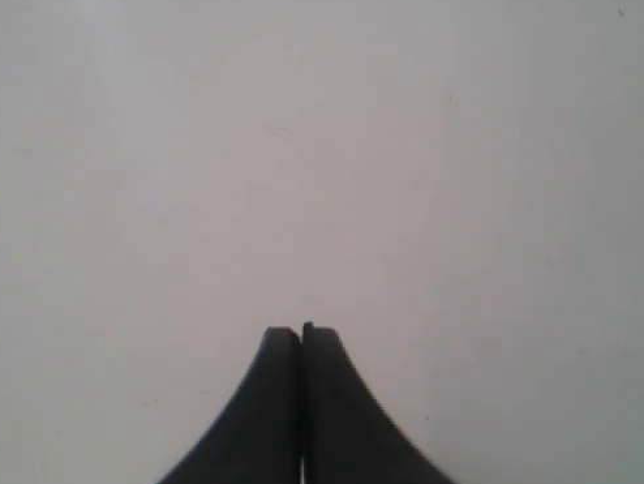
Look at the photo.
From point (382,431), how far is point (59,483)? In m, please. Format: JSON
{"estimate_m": 0.174}
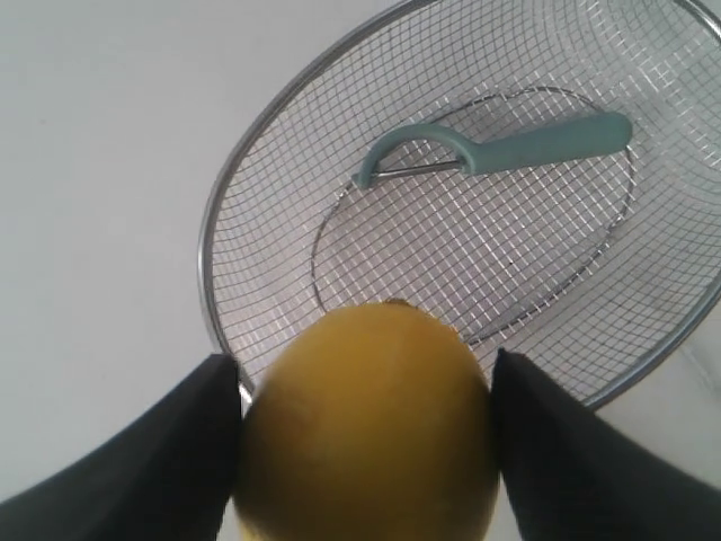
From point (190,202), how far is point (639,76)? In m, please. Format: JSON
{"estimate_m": 0.277}
